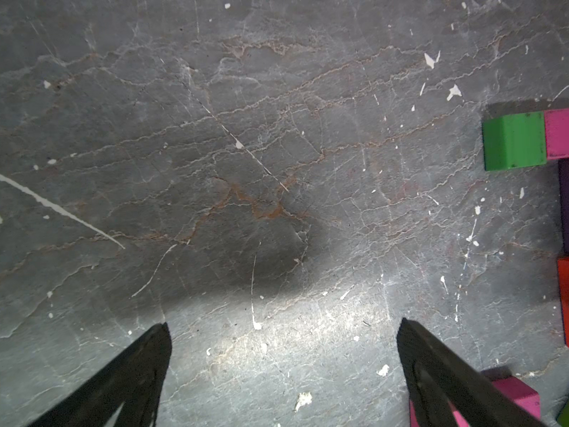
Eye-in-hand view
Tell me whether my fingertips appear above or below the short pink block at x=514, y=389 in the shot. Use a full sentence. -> The fingertips appear above the short pink block at x=514, y=389 in the shot.
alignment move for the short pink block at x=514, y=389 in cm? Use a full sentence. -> In the wrist camera view, aligning the jaws with the short pink block at x=514, y=389 takes a move of 14.7 cm right and 8.0 cm down.
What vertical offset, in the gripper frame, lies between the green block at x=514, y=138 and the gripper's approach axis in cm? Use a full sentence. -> In the wrist view, the vertical jog that puts the tool tip in line with the green block at x=514, y=138 is 5.6 cm up.
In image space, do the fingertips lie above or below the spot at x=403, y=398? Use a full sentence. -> In the frame, the fingertips are above the spot at x=403, y=398.
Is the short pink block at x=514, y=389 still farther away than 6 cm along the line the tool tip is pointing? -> no
